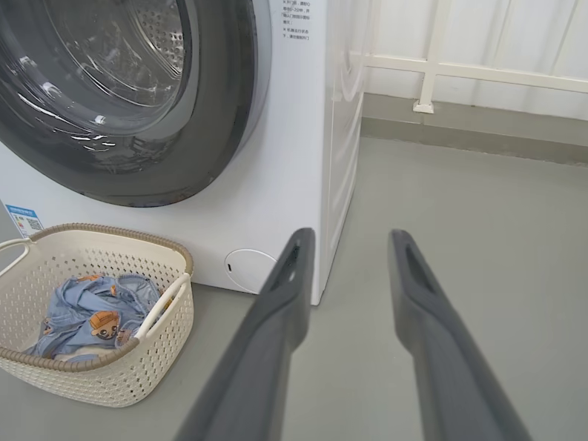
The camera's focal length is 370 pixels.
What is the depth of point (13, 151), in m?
0.512
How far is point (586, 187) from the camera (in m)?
1.012
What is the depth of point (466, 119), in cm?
121.2
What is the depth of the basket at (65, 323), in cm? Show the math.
Actual size ~ 23.9 cm
Edges: (44, 389), (98, 226)
Size in the image = sqrt((98 - 44)**2 + (389 - 226)**2) = 172 px
Distance from the camera = focal length * actual size / size in the image = 370 * 23.9 / 172 = 51.4 cm
